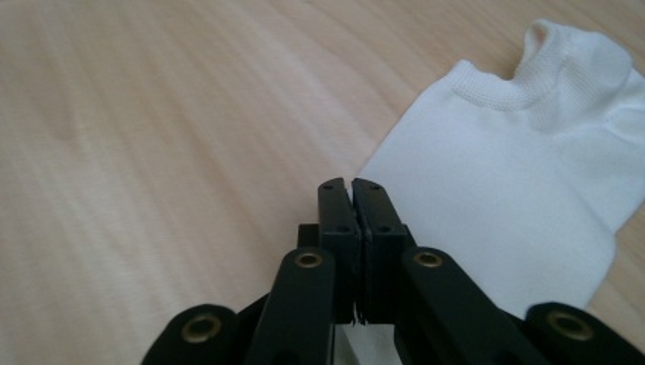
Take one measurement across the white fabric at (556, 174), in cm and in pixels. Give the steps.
Physical span ≈ 8.0 cm
Edge pixels: (437, 82), (621, 224)
Apparent span = √((621 − 437)² + (224 − 82)²) = 232 px
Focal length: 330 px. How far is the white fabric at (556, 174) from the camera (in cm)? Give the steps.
Distance from the camera = focal length × physical span / apparent span = 330 × 8.0 / 232 = 11.4 cm
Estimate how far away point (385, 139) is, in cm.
12.5
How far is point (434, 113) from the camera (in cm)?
11.7
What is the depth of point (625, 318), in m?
0.094
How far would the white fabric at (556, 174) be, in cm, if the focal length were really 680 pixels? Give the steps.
Distance from the camera = focal length × physical span / apparent span = 680 × 8.0 / 232 = 23.4 cm
